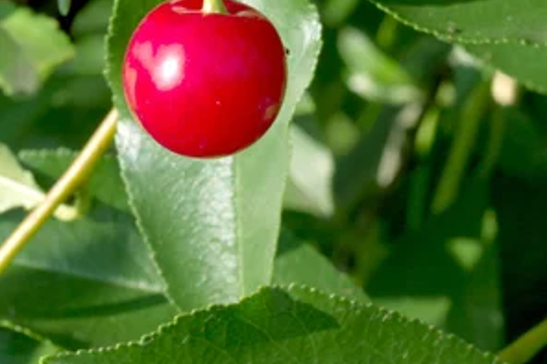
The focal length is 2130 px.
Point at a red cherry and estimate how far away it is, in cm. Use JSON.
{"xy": [206, 76], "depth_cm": 24.2}
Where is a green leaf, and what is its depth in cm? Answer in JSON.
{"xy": [246, 185], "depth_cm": 28.3}
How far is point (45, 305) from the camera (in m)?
0.303
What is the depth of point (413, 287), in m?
0.346
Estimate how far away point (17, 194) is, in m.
0.310
